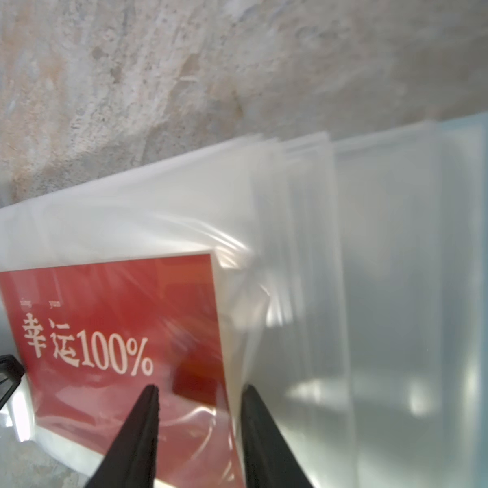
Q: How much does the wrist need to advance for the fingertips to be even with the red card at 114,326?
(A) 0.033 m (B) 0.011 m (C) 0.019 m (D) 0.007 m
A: A
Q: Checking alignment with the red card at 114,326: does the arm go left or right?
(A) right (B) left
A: B
